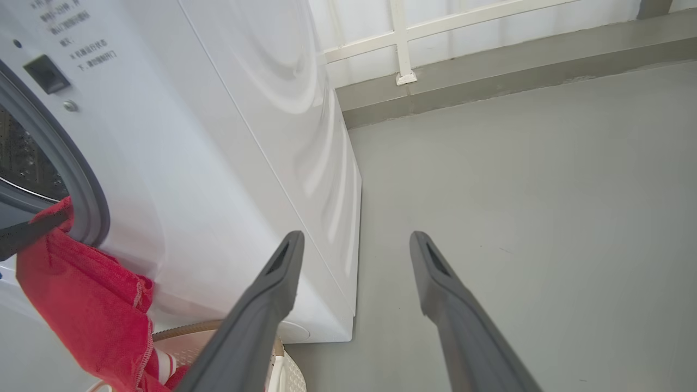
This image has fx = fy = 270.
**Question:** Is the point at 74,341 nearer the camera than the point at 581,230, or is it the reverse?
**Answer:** point at 74,341

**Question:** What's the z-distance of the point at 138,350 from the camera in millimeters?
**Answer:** 282

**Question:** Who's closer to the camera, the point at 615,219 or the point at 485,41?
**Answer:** point at 615,219

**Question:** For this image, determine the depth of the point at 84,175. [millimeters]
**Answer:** 230

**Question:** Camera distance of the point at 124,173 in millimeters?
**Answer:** 224

